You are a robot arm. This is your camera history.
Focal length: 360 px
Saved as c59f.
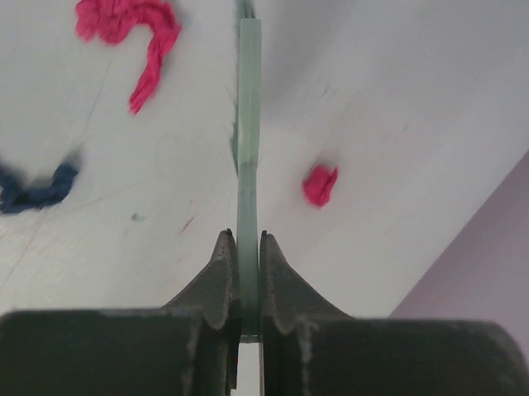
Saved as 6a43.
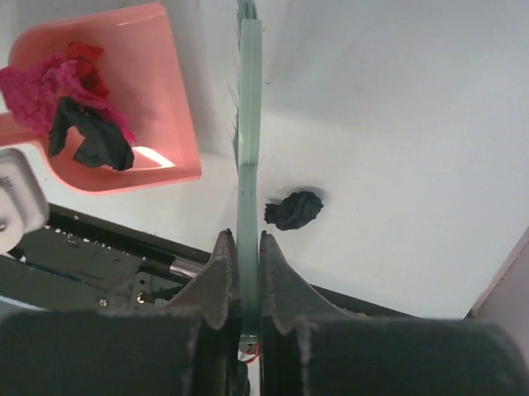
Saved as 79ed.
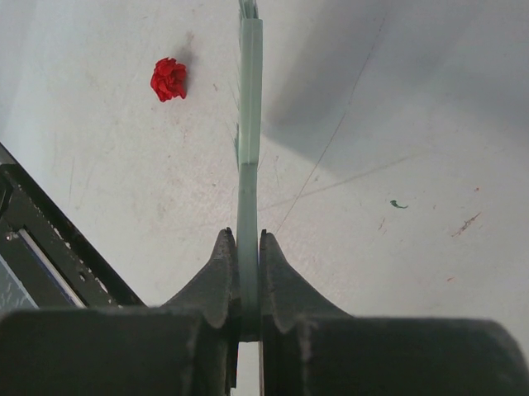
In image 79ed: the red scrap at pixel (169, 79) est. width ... 3.3 cm.
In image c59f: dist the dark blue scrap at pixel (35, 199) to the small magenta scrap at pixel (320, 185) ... 25.2 cm.
